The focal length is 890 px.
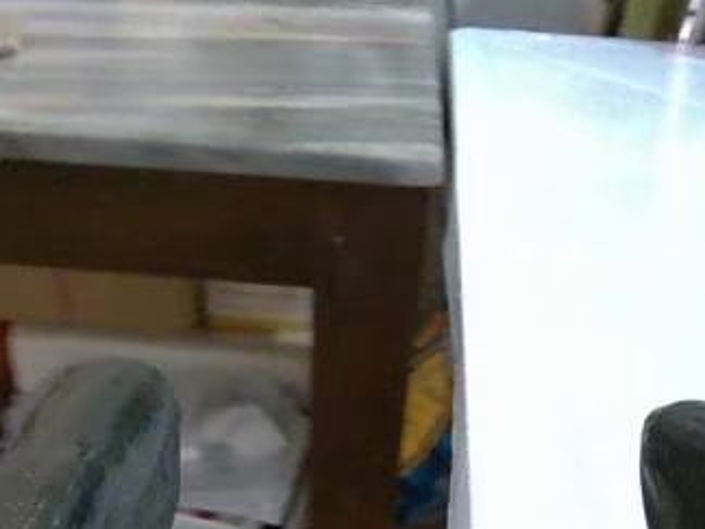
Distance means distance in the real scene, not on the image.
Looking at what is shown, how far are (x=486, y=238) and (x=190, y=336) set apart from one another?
743mm

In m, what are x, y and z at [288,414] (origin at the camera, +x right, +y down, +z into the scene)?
(-0.072, 0.171, 0.996)

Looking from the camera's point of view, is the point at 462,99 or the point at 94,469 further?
the point at 462,99

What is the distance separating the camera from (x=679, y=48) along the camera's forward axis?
0.718 metres

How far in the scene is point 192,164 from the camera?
46.3cm

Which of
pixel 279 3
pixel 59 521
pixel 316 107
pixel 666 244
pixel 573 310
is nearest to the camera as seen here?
pixel 59 521

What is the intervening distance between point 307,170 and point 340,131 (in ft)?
0.100

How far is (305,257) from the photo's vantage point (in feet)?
1.634

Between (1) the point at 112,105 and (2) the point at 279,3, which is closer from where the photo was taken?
(1) the point at 112,105

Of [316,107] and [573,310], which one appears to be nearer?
[573,310]

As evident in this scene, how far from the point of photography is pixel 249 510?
33.86 inches

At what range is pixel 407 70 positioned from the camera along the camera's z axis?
1.962 feet

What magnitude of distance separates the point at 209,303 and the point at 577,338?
827 mm

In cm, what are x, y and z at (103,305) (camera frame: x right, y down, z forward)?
(-29.5, 5.0, 105.7)

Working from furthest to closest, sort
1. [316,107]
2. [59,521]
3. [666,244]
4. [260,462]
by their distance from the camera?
[260,462], [316,107], [666,244], [59,521]

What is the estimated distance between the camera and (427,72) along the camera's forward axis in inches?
23.42

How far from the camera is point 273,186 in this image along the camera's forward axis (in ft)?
1.545

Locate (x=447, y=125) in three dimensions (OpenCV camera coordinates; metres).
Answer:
(0.056, -0.081, 0.534)

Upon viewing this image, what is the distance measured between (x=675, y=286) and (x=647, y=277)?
11mm

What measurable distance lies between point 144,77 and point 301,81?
0.094 m

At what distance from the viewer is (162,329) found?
3.499 ft

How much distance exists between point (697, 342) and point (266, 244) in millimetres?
265

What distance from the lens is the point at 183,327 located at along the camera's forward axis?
1065 mm
